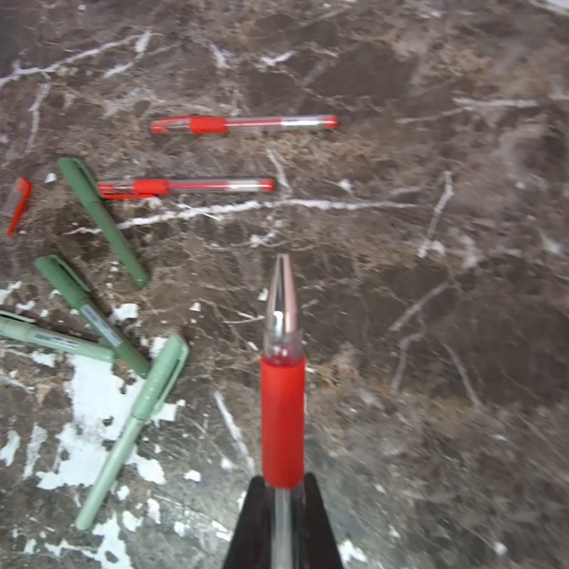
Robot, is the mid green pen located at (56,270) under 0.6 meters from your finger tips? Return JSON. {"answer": true}
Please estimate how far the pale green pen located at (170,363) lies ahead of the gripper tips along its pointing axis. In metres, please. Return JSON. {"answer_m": 0.114}
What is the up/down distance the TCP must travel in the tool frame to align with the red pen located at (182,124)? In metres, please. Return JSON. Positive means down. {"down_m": -0.075}
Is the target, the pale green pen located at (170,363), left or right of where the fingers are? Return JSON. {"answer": "left"}
